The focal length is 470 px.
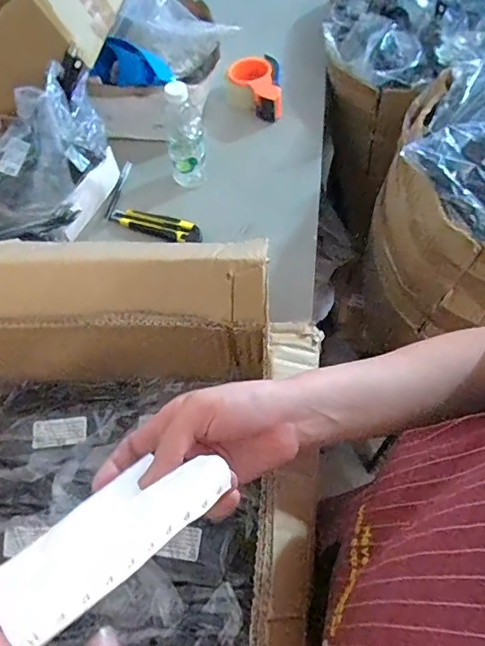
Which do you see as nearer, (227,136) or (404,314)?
(404,314)

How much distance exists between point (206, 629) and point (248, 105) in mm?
801

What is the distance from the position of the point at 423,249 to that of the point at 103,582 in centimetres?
56.1

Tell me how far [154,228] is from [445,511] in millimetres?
600

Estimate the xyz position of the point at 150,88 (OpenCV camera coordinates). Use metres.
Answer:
(-0.152, -0.387, 0.781)

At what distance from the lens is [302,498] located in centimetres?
39.2

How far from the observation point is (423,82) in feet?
2.65

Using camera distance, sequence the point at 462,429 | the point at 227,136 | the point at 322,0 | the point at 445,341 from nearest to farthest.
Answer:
1. the point at 462,429
2. the point at 445,341
3. the point at 227,136
4. the point at 322,0

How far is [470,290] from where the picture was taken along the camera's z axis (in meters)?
0.60

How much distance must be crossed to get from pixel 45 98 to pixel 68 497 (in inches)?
20.13

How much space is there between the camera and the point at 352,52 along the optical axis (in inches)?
37.98

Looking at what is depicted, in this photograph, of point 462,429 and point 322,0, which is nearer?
point 462,429

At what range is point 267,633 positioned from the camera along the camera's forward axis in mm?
330

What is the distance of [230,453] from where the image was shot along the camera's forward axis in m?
0.35

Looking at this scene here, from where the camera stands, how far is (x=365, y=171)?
3.269 feet

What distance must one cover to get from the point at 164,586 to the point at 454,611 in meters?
0.32

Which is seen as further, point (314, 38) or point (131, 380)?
point (314, 38)

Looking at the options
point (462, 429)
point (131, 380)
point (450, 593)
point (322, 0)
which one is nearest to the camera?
point (450, 593)

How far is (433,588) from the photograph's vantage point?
9.17 inches

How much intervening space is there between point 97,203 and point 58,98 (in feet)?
0.54

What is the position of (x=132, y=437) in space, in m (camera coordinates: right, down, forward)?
(-0.084, 0.087, 0.361)

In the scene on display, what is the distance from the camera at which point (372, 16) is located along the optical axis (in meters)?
0.92

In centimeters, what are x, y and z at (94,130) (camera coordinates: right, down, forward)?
(-20.8, -27.0, 66.6)
